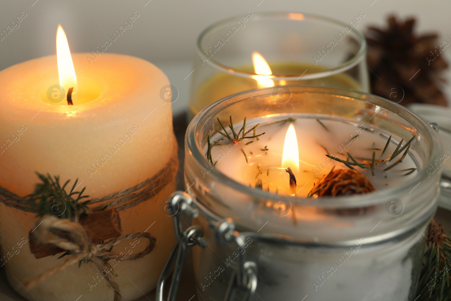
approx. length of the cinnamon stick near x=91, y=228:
1.2 inches
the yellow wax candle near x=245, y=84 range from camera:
11.7 inches
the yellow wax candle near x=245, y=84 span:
2.9 inches
